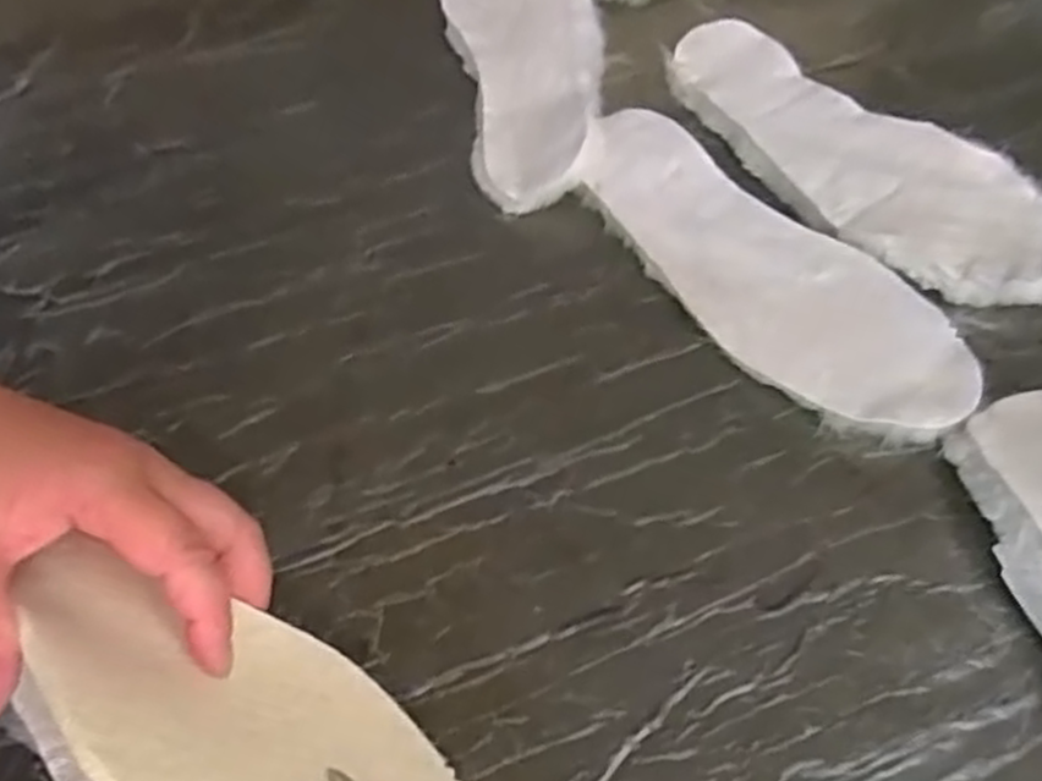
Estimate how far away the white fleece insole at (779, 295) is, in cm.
48.9
